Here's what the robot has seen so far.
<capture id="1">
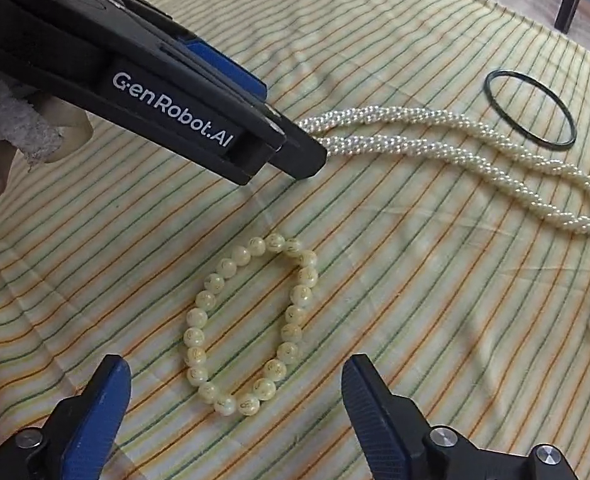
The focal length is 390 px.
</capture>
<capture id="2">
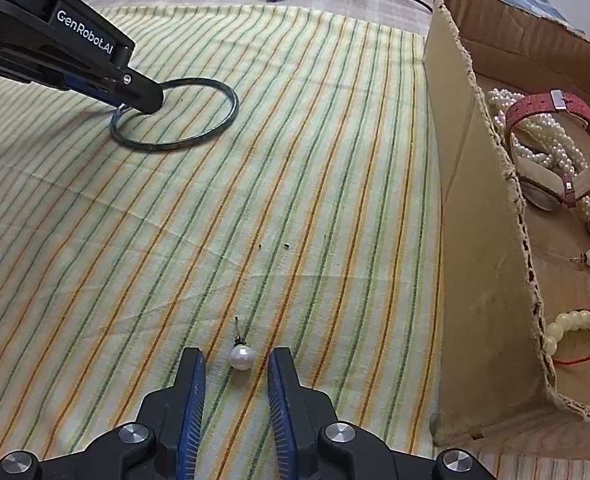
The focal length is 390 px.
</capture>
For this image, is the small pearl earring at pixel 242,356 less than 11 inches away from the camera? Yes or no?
Yes.
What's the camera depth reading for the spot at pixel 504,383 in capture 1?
Approx. 4.9 inches.
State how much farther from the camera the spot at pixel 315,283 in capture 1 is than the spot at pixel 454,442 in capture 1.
Approx. 2.8 inches.
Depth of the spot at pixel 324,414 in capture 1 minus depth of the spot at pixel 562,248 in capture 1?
Approx. -1.2 inches.
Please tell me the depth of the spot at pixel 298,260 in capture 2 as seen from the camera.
Approx. 5.7 inches.
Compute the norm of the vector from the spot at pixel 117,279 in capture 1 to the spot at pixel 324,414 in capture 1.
Approx. 3.8 inches.
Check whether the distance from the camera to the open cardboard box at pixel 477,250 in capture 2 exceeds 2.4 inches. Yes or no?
Yes.
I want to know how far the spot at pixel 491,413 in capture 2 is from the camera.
Approx. 3.1 inches.
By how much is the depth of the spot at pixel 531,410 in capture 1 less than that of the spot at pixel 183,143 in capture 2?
2.2 inches.
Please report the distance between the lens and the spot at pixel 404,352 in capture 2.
Approx. 5.0 inches.
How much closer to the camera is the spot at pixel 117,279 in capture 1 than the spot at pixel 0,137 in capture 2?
1.3 inches.
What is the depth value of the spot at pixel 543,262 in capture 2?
Approx. 5.9 inches.
